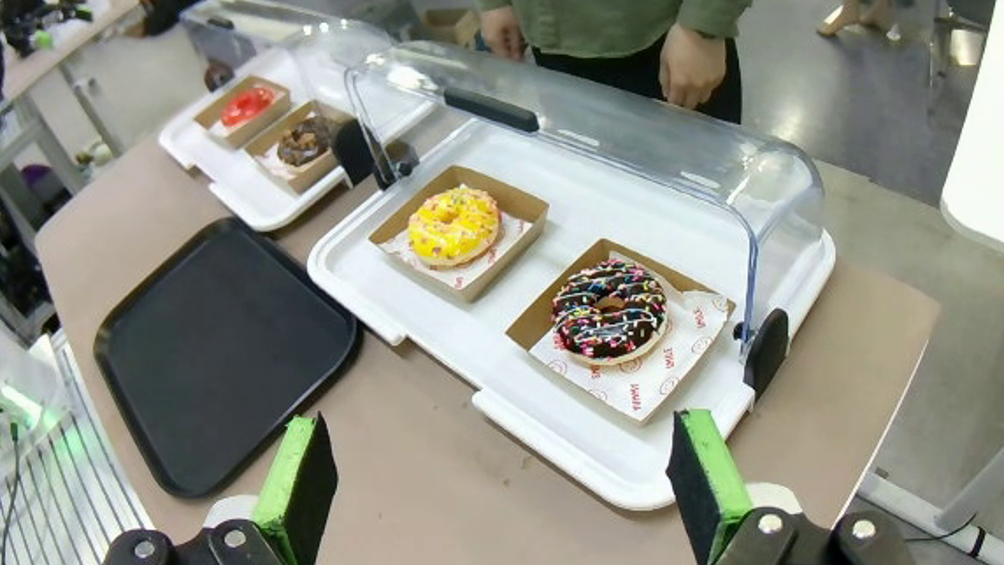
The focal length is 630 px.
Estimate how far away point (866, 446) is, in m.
0.413
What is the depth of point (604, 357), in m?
0.488
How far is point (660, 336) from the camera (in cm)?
49.0
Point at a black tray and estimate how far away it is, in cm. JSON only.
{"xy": [227, 341], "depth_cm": 61.4}
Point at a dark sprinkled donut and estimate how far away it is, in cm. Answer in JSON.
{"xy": [608, 311], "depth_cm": 50.2}
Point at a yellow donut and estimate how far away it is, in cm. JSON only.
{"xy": [453, 227], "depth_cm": 61.1}
